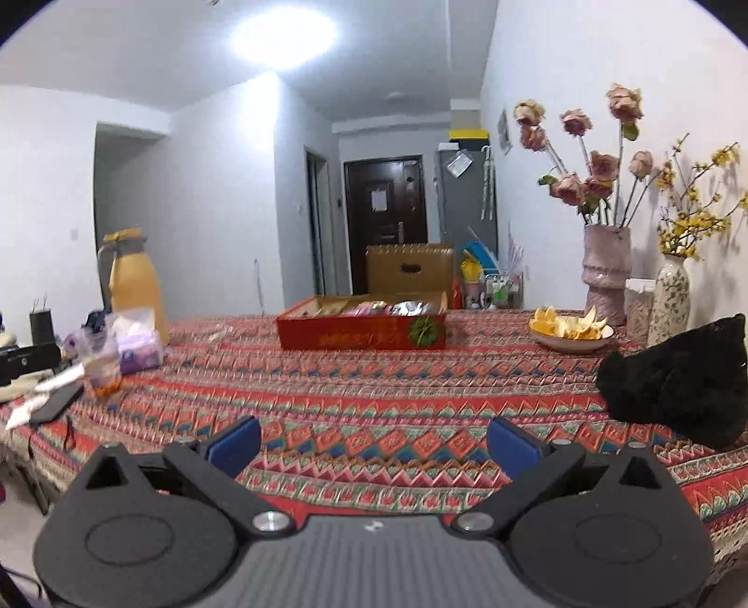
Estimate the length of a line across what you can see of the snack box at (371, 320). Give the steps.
Physical span ~ 30.9 cm
Opposite edges: (276, 321), (445, 320)
Span in the image = sqrt((445 - 276)**2 + (321 - 320)**2) = 169 px
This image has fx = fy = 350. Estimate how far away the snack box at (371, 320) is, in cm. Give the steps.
Distance = focal length * physical span / span in the image = 350 * 30.9 / 169 = 64.0 cm
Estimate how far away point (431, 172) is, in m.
4.348
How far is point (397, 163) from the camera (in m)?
4.409
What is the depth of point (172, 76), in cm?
198.6
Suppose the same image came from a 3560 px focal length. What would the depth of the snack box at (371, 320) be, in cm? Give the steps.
Distance = focal length * physical span / span in the image = 3560 * 30.9 / 169 = 650.9 cm
